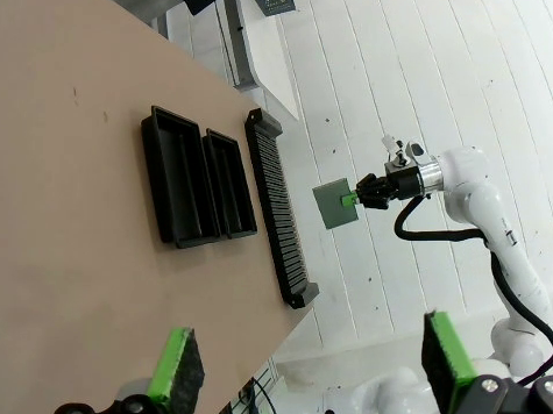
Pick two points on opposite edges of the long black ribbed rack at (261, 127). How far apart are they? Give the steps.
Actual span ≈ 46.8 cm
Opposite edges: (257, 110), (303, 306)
Span in pixels = √((303 − 257)² + (306 − 110)²) = 201 px
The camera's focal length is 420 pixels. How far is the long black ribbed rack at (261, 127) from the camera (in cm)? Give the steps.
Depth = focal length × actual span ÷ span in pixels = 420 × 46.8 ÷ 201 = 97.8 cm
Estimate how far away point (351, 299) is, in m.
2.088
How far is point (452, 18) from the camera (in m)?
2.082
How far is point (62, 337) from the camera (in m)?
0.299
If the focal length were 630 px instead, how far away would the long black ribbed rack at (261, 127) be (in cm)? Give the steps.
Depth = focal length × actual span ÷ span in pixels = 630 × 46.8 ÷ 201 = 146.7 cm
